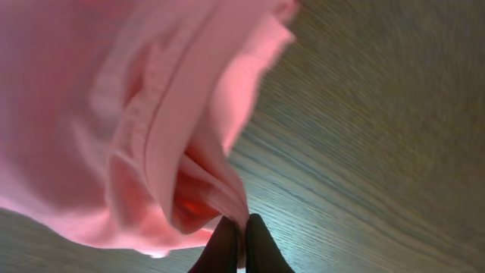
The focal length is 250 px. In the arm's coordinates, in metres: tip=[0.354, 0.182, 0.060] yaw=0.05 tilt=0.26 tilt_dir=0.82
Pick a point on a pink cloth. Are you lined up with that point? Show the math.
Pink cloth: at (130, 73)
Going straight down, the gripper lands at: (222, 169)
Gap right in the picture ≈ -0.049 m
Gap up in the picture ≈ 0.057 m
Picture right, in the arm's axes = (cos(yaw), sin(yaw)) = (cos(0.05), sin(0.05)) = (0.999, 0.050)
Picture up, in the arm's axes = (-sin(yaw), cos(yaw)) = (-0.050, 0.999)
Move = gap right × picture right + gap up × picture up = -0.049 × (0.999, 0.050) + 0.057 × (-0.050, 0.999) = (-0.052, 0.054) m
New position = tip + move = (0.354, 0.182) + (-0.052, 0.054) = (0.302, 0.236) m
Length of the move = √((-0.052)² + 0.054²) = 0.075 m
Lined up (within 0.02 m)? 0.075 ≥ 0.02, so no
